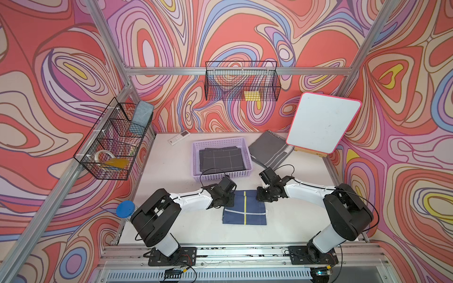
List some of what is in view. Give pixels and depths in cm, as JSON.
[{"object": "dark grey checked pillowcase", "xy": [228, 159], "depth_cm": 105.0}, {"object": "white remote control", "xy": [184, 134], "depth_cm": 120.2}, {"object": "pink framed whiteboard", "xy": [326, 128], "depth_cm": 95.2}, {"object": "grey folded cloth at back", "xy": [269, 145], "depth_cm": 113.9}]
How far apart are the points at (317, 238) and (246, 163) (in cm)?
53.2
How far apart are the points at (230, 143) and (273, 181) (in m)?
0.45
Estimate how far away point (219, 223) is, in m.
0.84
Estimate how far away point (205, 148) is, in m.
1.11
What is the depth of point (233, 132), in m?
1.27
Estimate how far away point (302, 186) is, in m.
0.59
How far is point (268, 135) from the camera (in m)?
1.20
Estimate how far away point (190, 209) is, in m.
0.55
